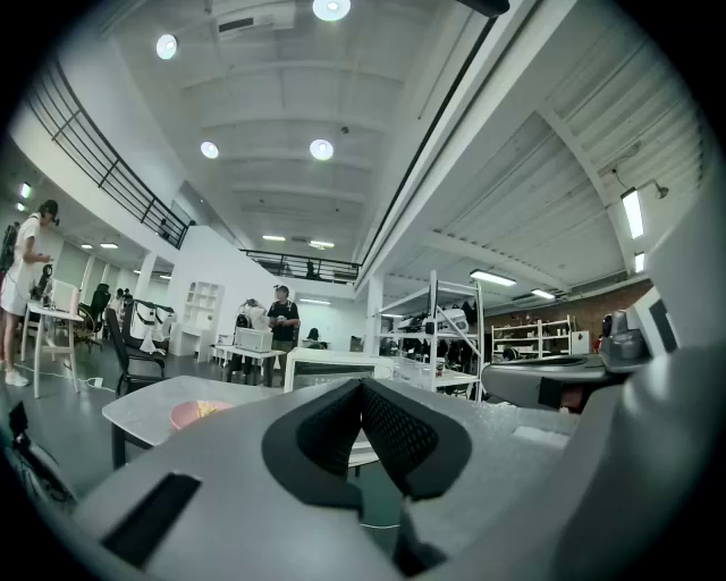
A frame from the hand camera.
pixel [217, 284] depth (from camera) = 133.5 in.
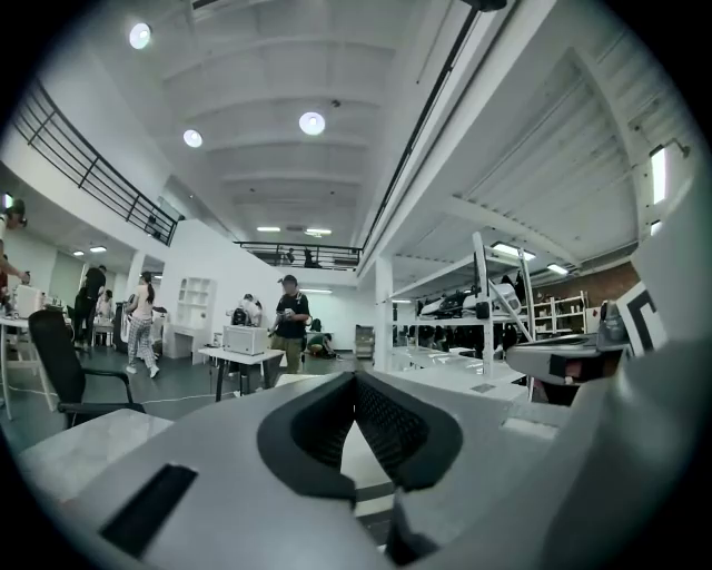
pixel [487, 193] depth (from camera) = 61.2 in.
